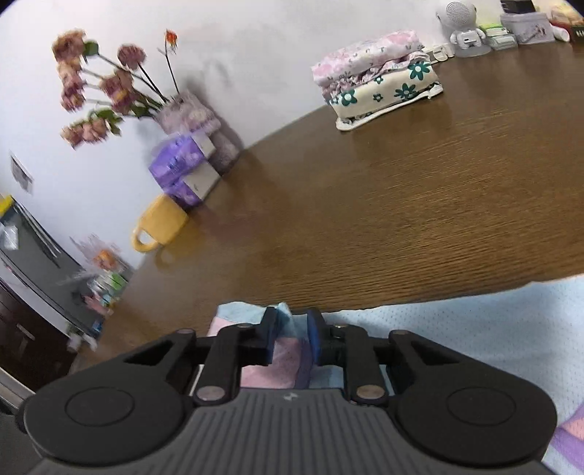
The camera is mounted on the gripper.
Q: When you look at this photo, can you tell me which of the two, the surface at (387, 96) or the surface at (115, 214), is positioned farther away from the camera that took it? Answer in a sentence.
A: The surface at (115, 214) sits farther back.
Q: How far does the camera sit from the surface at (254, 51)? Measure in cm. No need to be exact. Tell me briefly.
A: Roughly 52 cm.
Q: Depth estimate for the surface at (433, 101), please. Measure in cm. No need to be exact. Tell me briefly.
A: 30 cm, roughly.
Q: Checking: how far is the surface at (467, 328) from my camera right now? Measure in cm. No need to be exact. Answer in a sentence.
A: Its depth is about 11 cm.
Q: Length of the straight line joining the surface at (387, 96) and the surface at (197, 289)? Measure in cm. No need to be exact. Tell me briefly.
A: Around 37 cm, point to point.
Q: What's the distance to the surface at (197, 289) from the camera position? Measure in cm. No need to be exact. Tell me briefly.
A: 32 cm.
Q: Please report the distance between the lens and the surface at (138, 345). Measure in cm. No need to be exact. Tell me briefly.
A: 33 cm.
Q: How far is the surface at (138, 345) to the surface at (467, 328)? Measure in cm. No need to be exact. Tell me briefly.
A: 39 cm
